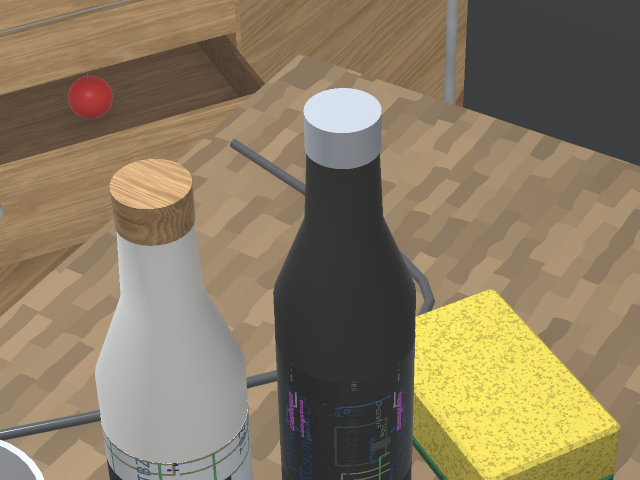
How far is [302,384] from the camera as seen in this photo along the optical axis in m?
0.693

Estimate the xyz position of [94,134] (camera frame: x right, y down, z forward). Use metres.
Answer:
(-0.306, -0.143, 2.236)

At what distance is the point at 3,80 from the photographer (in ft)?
7.020

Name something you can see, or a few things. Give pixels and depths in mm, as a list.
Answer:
- sponge [502, 400]: 779 mm

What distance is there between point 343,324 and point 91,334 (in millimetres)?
249

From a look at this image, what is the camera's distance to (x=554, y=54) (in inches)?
51.45

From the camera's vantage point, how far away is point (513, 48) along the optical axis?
1.326 metres

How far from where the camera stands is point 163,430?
63.8 centimetres

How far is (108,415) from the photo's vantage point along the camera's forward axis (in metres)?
0.649

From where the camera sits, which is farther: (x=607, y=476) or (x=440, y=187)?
(x=440, y=187)

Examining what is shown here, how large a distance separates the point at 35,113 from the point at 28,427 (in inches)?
59.19

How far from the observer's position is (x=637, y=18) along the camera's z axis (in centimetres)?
124.5

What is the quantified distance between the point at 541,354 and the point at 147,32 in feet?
4.825

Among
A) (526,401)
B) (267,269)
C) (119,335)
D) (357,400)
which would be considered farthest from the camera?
(267,269)

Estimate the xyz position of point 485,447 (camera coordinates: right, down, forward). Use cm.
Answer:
(7.6, 9.5, 75.6)

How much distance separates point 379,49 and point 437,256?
1853 millimetres

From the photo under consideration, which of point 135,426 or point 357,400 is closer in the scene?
point 135,426

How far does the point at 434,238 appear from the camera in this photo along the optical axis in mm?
934
